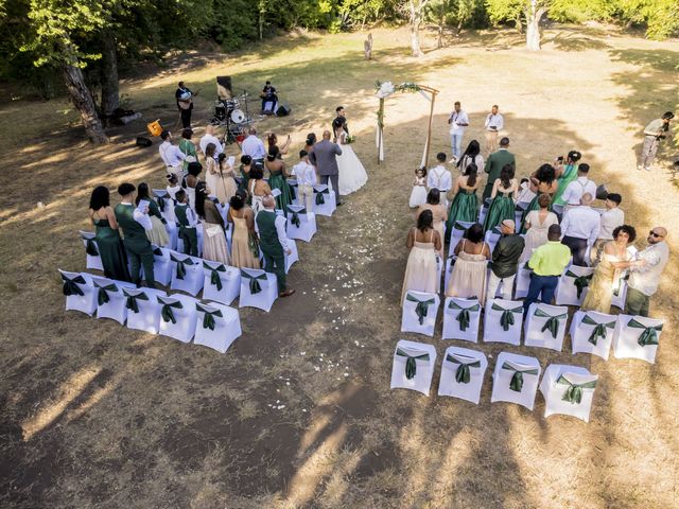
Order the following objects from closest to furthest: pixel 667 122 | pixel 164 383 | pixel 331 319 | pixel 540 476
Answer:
pixel 540 476 → pixel 164 383 → pixel 331 319 → pixel 667 122

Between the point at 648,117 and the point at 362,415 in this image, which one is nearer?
the point at 362,415

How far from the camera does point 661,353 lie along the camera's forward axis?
23.9 feet

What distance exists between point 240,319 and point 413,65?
24.4 metres

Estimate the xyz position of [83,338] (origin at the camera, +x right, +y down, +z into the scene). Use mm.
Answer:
(-4394, 1447, 7738)

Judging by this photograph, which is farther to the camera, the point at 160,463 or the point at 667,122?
the point at 667,122

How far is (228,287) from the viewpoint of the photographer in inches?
326

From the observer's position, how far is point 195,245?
926 cm

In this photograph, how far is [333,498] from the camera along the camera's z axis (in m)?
5.33

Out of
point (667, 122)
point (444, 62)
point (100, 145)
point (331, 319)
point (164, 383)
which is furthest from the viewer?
point (444, 62)

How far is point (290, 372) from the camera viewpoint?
277 inches

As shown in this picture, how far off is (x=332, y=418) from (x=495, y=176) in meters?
6.92

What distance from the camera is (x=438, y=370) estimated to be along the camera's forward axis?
701 cm

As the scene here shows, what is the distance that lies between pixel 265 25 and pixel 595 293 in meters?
35.7

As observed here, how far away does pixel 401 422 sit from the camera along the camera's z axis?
6.20 metres

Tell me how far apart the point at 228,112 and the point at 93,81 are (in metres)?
7.08

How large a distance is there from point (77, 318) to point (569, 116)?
18466mm

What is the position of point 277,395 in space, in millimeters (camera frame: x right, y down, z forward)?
(-915, 2073, 6652)

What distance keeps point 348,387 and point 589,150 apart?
12.8 meters

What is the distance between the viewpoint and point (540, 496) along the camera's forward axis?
5.32m

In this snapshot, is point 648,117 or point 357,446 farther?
point 648,117

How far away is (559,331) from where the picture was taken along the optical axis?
7129 mm

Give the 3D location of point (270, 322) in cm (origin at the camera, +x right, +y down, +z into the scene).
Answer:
(-124, 122, 802)
